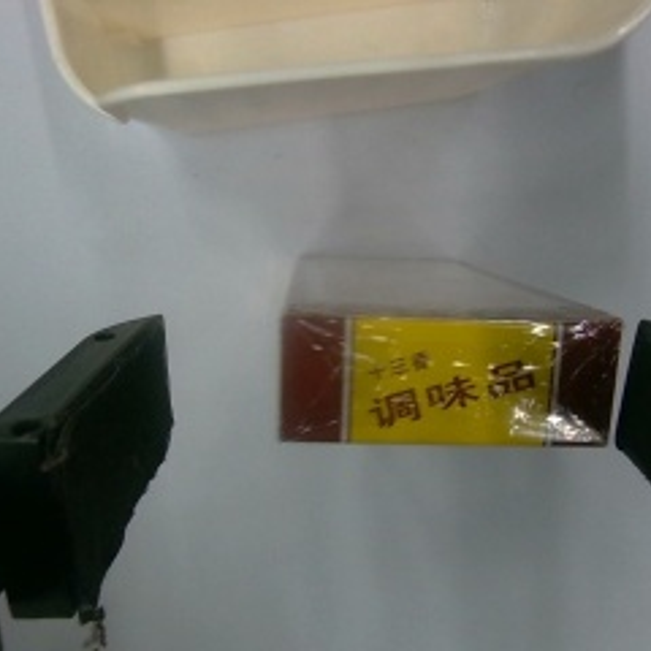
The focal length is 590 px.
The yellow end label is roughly 2.1 centimeters across.
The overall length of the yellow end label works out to 3.2 centimeters.
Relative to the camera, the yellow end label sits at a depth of 10.0 centimeters.
